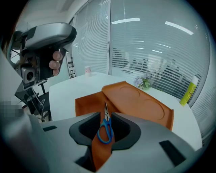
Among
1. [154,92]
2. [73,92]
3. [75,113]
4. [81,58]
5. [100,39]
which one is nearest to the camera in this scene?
[75,113]

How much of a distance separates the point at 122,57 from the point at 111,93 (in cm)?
42.8

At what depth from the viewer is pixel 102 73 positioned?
65.6cm

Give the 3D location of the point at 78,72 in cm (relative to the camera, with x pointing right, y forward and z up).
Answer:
(-63.6, 102.5, 31.5)

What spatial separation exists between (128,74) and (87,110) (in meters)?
0.475

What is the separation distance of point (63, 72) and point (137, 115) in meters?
2.015

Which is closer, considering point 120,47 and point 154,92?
point 154,92

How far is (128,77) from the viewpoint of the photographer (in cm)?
50.2

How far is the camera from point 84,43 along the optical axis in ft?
2.082

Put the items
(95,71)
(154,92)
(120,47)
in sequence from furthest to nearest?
(95,71) > (120,47) > (154,92)

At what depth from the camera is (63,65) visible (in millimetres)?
1269

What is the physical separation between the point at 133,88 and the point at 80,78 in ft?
1.560

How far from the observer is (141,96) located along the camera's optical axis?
177mm

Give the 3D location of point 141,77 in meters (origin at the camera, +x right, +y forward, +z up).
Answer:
(0.262, 0.347, 0.065)

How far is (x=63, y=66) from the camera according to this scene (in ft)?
4.166

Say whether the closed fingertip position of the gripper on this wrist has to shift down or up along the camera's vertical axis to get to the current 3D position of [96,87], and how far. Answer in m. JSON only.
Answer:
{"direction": "up", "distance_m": 0.046}

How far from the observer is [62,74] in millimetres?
1325

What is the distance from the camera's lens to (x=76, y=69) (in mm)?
1048

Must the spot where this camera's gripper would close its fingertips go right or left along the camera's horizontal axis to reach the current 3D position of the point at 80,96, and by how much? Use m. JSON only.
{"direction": "left", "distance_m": 0.145}

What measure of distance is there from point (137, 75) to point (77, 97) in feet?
1.685

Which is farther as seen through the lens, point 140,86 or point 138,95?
point 140,86

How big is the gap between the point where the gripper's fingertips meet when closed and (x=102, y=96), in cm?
11.0

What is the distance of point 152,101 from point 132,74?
1.202 feet

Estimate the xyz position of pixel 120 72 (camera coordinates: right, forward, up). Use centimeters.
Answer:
(14.5, 52.7, 14.9)

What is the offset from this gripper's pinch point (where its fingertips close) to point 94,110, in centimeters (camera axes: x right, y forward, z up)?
(-4.6, 8.3, -4.5)

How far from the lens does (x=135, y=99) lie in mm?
166

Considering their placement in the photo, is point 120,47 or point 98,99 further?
point 120,47
